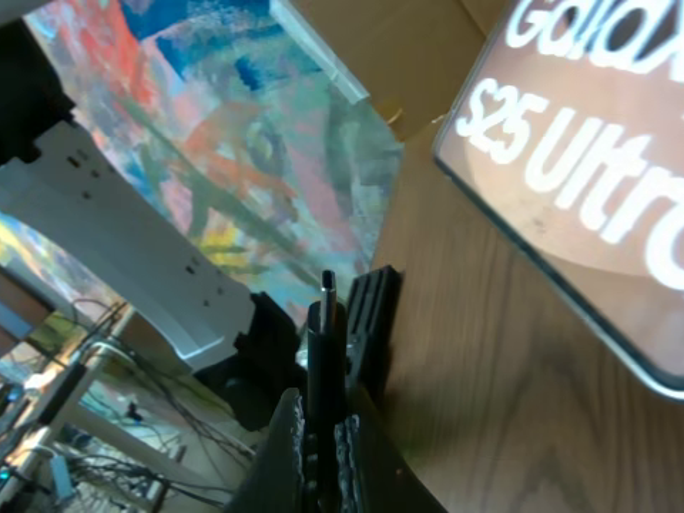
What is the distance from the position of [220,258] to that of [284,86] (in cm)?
60.1

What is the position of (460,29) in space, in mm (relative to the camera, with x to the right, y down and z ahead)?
(175, -336, 692)

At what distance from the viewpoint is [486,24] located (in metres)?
0.679

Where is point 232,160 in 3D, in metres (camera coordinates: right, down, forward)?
(-0.243, -0.213, 1.010)

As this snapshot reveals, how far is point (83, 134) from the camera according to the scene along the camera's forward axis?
0.294 m

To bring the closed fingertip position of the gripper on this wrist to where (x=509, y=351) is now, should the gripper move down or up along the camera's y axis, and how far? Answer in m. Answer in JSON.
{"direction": "down", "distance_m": 0.043}

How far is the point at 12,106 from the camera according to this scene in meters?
0.261

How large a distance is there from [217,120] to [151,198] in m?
0.364

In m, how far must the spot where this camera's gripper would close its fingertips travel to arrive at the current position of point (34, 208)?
0.256

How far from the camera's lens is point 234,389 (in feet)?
1.178

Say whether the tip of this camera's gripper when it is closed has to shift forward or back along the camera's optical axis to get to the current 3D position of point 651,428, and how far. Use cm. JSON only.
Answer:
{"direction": "forward", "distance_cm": 18.7}

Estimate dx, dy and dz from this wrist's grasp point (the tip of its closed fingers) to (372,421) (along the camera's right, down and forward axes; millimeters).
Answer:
(12, -8, -19)

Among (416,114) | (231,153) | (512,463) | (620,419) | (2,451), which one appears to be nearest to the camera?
(620,419)

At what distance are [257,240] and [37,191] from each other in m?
0.924

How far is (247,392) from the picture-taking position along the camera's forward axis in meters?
0.361

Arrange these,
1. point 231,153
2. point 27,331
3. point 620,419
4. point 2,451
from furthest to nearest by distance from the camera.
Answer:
point 27,331 > point 2,451 > point 231,153 > point 620,419

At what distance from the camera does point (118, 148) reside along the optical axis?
1077 mm

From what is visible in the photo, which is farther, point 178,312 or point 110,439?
point 110,439

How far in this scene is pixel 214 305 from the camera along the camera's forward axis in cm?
34.2

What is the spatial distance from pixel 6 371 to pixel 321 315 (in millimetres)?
3217

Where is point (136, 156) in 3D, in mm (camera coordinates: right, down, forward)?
(-496, -242, 1077)

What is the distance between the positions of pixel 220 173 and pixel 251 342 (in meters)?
0.770

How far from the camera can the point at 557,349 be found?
35.7 cm

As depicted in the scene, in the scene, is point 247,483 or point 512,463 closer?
point 247,483

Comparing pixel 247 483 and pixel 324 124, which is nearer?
pixel 247 483

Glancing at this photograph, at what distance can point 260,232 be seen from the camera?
116.8 centimetres

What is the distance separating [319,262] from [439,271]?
68.6cm
